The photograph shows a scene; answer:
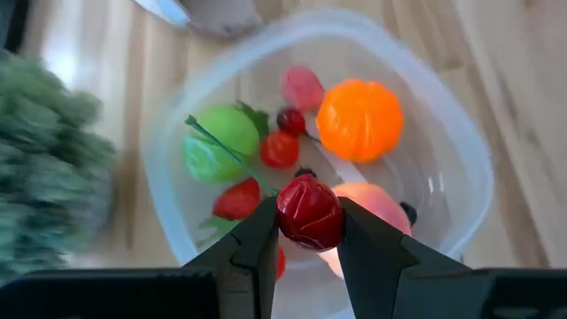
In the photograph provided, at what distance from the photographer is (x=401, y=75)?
0.21m

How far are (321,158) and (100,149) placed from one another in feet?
0.44

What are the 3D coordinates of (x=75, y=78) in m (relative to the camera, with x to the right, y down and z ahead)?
(-0.205, -0.082, 0.277)

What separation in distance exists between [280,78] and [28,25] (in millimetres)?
294

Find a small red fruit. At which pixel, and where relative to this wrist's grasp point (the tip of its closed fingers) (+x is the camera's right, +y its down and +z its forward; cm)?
(309, 213), offset (-0.3, -0.3, -2.1)

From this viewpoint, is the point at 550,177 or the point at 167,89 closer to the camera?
the point at 550,177

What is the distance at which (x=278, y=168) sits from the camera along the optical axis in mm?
201

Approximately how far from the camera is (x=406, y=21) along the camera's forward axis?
218mm

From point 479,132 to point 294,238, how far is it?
0.535 feet

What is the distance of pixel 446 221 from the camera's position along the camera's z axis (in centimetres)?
17.6

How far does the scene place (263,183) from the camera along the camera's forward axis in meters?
0.19

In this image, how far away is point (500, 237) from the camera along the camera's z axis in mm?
167

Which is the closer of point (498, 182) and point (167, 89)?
point (498, 182)

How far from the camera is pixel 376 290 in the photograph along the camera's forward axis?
70 mm

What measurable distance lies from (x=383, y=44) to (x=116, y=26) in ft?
0.84

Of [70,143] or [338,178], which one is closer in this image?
[70,143]

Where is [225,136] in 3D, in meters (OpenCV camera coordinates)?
(-0.037, -0.016, 0.178)

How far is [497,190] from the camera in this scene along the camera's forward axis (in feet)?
0.57
